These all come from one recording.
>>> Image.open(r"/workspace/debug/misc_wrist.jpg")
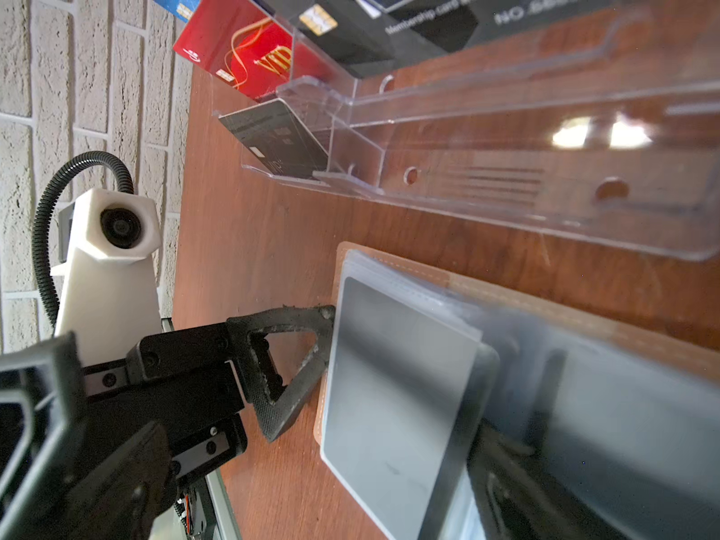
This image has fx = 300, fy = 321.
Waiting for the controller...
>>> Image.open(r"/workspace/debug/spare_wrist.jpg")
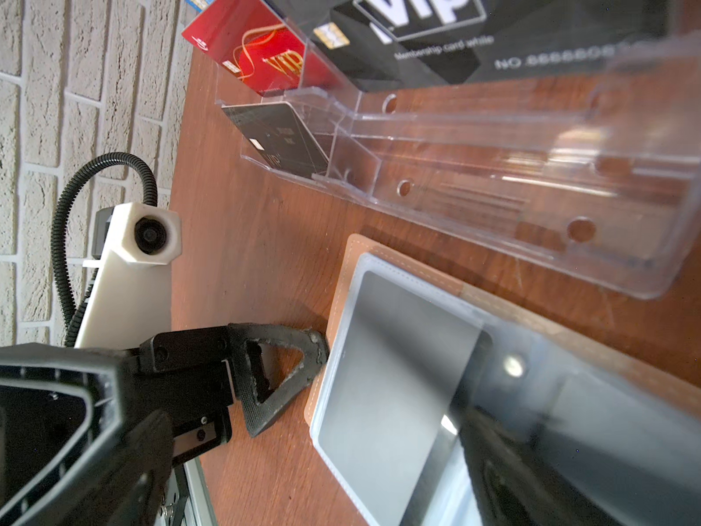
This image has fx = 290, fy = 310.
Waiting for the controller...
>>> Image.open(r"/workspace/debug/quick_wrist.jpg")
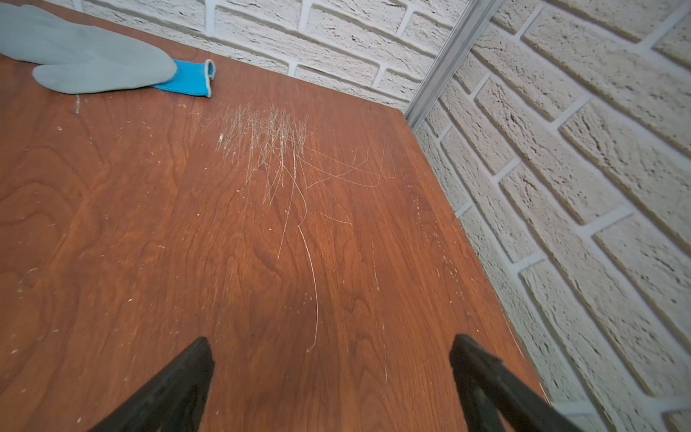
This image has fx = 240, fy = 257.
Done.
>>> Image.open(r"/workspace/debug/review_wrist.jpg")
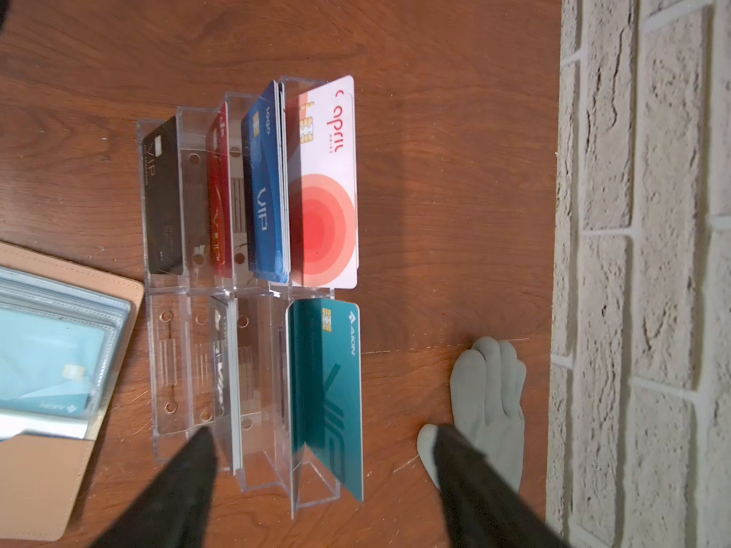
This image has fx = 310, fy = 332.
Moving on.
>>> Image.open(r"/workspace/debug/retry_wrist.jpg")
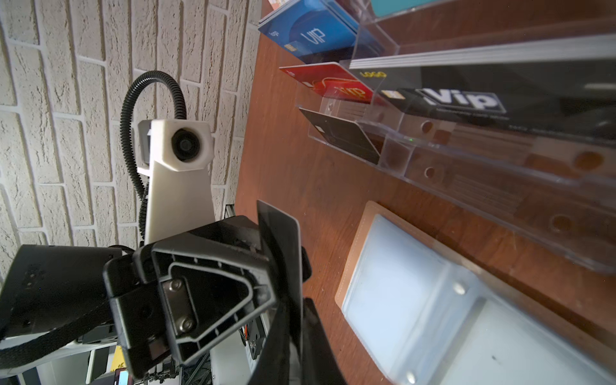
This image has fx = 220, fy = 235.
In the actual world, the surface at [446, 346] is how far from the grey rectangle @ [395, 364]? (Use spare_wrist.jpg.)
About 2.3 cm apart.
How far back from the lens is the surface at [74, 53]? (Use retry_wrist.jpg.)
I'd estimate 43.2 cm.
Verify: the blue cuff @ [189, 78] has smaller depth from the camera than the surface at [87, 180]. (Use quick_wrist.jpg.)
No
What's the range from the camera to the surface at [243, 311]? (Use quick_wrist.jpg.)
Approximately 20.0 cm.
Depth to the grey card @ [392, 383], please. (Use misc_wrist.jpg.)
Estimated at 12.0 cm.
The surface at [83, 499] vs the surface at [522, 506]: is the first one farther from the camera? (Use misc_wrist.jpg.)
No
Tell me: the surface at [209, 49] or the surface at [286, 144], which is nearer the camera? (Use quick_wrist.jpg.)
The surface at [286, 144] sits closer.
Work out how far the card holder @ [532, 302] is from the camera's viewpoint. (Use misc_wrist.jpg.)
I'd say 9.7 cm.
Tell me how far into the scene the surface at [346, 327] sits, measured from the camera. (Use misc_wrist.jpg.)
About 13.9 cm from the camera.
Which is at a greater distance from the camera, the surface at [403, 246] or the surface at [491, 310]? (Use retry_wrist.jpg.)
The farther one is the surface at [403, 246].
